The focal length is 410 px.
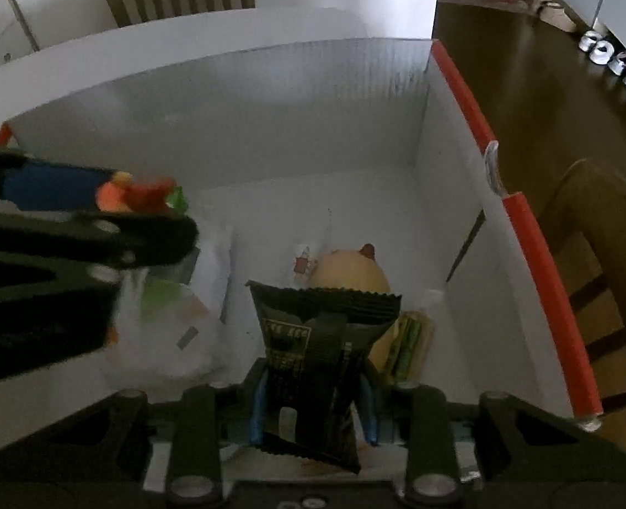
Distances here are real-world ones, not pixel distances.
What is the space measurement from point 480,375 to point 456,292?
0.050 m

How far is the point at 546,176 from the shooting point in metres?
1.218

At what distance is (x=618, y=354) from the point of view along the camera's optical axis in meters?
0.291

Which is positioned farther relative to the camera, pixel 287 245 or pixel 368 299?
pixel 287 245

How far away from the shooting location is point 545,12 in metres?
1.730

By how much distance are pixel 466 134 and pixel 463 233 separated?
0.052 m

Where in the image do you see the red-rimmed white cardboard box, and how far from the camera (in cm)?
(517, 220), 14.4 cm

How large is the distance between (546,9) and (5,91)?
242.9 cm

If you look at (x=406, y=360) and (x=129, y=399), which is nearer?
(x=129, y=399)

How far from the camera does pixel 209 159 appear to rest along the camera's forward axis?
26.3cm

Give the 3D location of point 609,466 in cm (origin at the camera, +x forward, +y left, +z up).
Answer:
(5.1, -5.2, -3.6)

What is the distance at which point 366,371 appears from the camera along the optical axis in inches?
4.71

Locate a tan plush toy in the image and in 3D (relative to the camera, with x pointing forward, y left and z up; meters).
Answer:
(352, 272), at (0.202, -0.019, -0.009)

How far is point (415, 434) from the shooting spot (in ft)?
0.236

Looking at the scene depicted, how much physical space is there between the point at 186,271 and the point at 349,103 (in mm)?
139

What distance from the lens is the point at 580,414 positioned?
0.346ft

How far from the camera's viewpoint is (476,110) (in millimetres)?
171

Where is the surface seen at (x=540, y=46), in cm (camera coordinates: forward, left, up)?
(164.6, -113.4, 105.7)

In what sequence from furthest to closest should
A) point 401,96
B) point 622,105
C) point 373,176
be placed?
point 622,105 → point 373,176 → point 401,96
